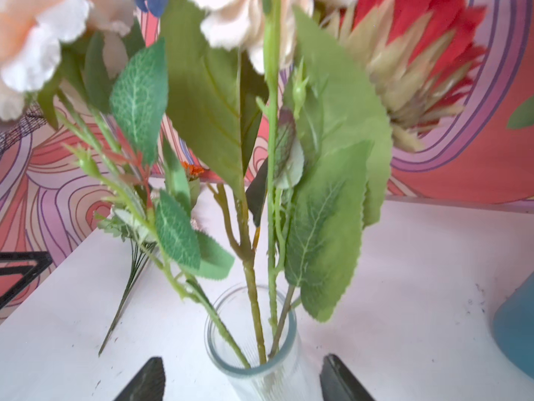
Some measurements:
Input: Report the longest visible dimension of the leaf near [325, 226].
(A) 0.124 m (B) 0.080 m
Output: (B) 0.080 m
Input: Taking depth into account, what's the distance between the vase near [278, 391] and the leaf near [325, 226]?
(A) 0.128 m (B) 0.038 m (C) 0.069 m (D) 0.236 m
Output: (A) 0.128 m
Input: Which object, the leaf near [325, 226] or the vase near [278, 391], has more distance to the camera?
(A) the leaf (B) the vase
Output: (B) the vase
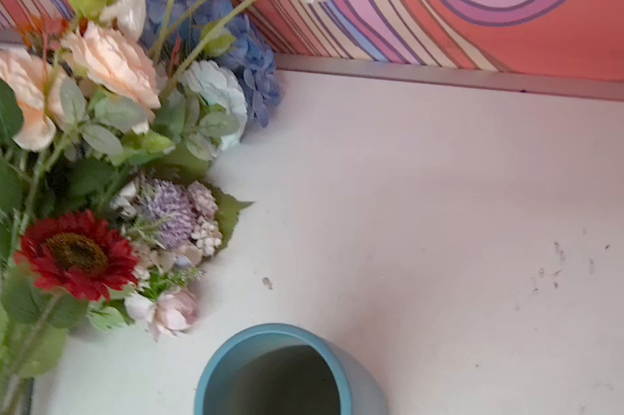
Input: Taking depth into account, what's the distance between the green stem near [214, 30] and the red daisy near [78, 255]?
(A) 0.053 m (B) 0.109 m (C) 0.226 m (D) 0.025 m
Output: (C) 0.226 m
